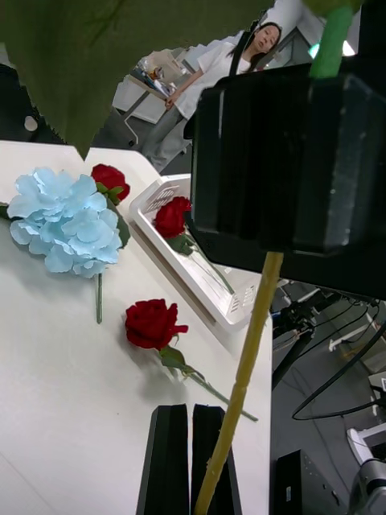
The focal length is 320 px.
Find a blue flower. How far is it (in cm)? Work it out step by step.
Position in the image: (78, 228)
Endpoints: (57, 272), (72, 179)
Span in pixels = √((72 - 57)² + (272 - 179)²) = 94 px
Physical span ≈ 12.3 cm
Depth = focal length × physical span / span in pixels = 320 × 12.3 / 94 = 41.9 cm
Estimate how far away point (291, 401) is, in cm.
275.5
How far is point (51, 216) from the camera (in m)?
0.392
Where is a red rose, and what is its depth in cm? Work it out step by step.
Position in the image: (145, 324)
Endpoints: (127, 336), (177, 311)
Span in pixels = √((177 - 127)² + (336 - 311)²) = 56 px
Physical span ≈ 8.3 cm
Depth = focal length × physical span / span in pixels = 320 × 8.3 / 56 = 47.4 cm
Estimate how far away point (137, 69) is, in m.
2.188
